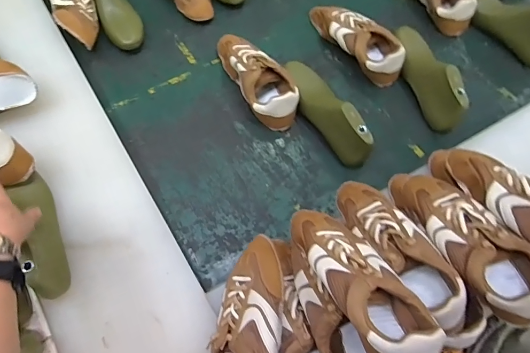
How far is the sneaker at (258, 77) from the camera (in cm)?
75.0
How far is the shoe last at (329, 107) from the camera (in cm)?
71.7
